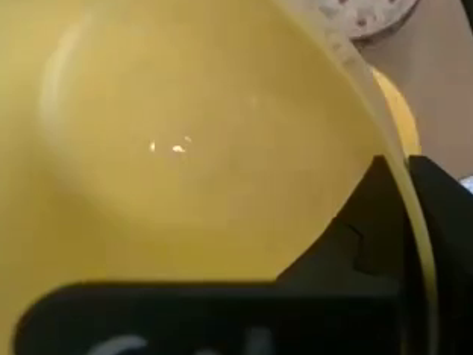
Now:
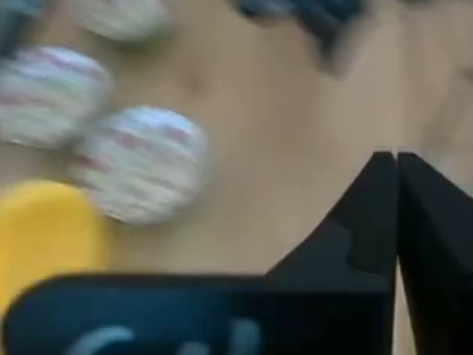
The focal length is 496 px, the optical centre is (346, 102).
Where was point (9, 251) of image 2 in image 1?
out of view
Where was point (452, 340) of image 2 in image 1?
on the gripper
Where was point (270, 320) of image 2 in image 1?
on the gripper
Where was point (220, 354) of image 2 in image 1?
on the gripper
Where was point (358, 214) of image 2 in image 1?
on the gripper
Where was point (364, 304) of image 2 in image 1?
on the gripper
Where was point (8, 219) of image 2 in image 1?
out of view
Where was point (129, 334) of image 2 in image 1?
on the gripper
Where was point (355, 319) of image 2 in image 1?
on the gripper
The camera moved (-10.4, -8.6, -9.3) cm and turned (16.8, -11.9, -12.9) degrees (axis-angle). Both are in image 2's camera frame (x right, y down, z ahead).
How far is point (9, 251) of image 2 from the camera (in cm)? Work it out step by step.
In image 1: out of view, so can't triangulate
Estimated depth ≈ 47.7 cm
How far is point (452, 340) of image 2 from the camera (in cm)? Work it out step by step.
In image 1: it moves with the camera, so can't triangulate
Estimated depth ≈ 6.5 cm
